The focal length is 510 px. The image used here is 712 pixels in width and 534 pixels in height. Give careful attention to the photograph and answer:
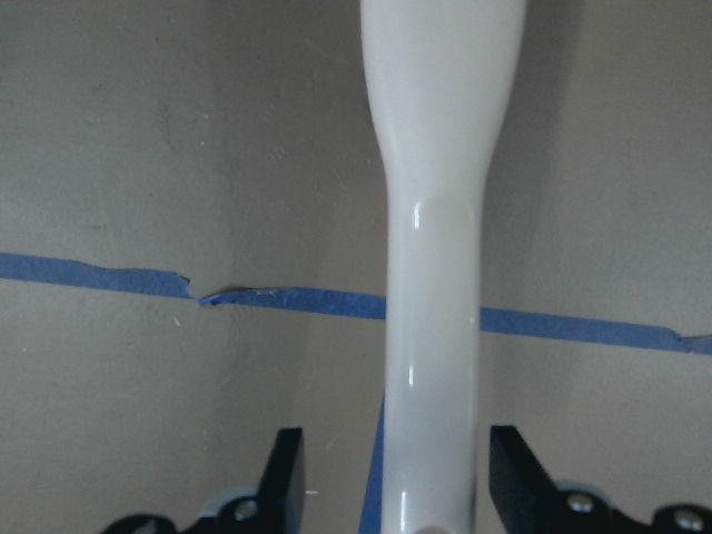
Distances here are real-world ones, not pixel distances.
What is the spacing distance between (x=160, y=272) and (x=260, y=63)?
82 mm

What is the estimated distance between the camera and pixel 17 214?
0.589 feet

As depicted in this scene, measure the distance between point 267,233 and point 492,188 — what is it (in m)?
0.08

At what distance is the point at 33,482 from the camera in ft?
0.71

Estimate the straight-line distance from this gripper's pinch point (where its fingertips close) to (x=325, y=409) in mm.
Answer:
57

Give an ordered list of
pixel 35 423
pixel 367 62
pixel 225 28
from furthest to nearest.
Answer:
pixel 35 423
pixel 225 28
pixel 367 62

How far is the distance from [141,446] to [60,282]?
76 millimetres

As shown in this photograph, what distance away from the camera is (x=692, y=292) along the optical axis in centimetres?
19.7

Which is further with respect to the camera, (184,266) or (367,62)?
(184,266)

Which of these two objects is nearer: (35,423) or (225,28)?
(225,28)

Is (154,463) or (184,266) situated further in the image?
(154,463)

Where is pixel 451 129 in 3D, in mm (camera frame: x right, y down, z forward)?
(21, -32, 122)

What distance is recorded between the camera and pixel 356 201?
0.597ft

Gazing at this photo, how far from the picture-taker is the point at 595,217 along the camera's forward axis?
186mm

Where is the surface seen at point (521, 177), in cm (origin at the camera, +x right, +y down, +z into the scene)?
(5.6, -3.0, 18.1)

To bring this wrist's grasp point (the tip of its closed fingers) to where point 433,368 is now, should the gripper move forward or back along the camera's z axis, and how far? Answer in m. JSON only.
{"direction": "back", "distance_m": 0.031}

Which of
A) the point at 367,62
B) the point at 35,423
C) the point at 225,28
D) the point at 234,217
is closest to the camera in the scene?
the point at 367,62

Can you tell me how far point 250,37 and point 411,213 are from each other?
0.279 ft

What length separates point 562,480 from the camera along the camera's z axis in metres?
0.23

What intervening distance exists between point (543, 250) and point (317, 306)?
0.09 meters

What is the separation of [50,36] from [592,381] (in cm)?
23.1

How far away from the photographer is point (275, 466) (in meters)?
0.13

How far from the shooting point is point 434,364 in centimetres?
12.9

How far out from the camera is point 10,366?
0.20 meters

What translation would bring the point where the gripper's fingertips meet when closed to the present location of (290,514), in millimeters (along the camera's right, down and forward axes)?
(-28, 1, -35)

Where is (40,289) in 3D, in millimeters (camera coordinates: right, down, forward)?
(-119, 10, 189)

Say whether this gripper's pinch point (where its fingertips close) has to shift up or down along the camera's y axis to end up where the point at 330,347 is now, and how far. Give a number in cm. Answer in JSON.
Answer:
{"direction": "up", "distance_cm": 2.7}
